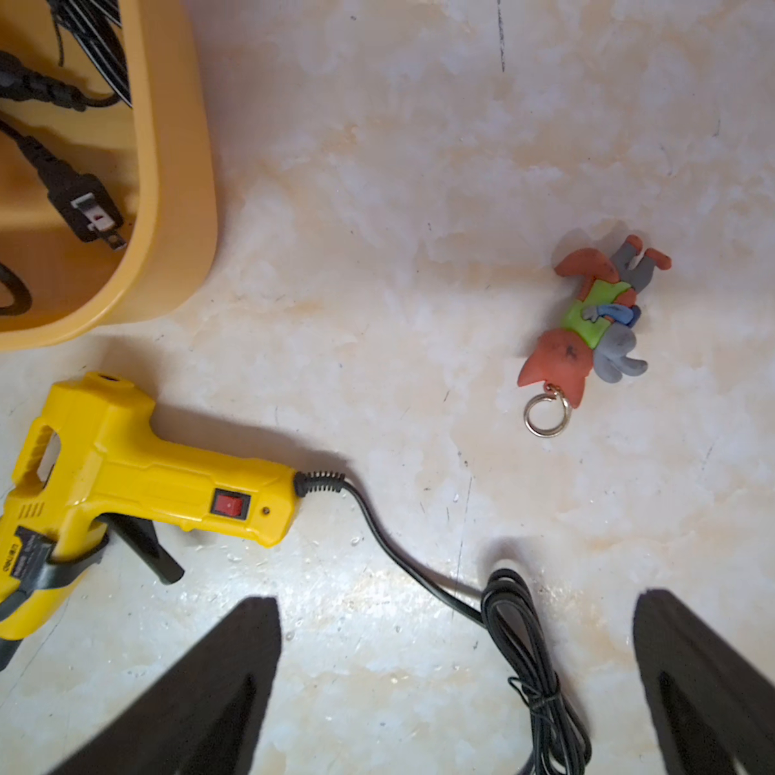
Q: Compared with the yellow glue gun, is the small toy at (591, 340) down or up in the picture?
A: up
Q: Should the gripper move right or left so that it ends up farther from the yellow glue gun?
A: right
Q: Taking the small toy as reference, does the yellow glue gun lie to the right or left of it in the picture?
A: left
